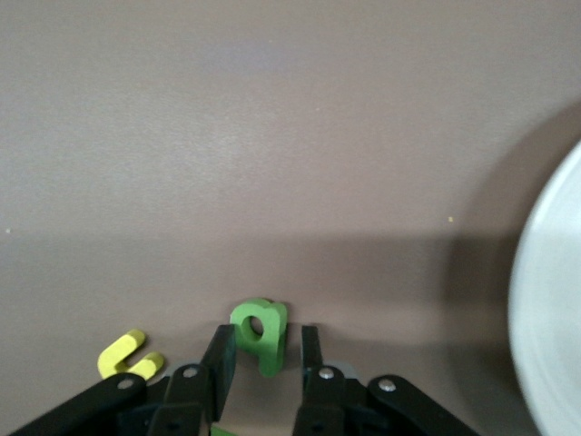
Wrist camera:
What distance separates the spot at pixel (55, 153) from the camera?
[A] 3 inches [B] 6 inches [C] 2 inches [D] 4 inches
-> [B]
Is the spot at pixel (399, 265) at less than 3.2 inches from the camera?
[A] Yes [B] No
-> [B]
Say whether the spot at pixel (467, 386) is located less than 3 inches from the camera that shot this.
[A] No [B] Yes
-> [A]
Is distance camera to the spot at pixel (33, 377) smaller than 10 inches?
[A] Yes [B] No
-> [A]
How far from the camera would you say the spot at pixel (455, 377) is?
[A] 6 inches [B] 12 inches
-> [A]
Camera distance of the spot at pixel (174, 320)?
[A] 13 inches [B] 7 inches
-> [B]
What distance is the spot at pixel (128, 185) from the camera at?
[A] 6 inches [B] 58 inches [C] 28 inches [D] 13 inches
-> [A]
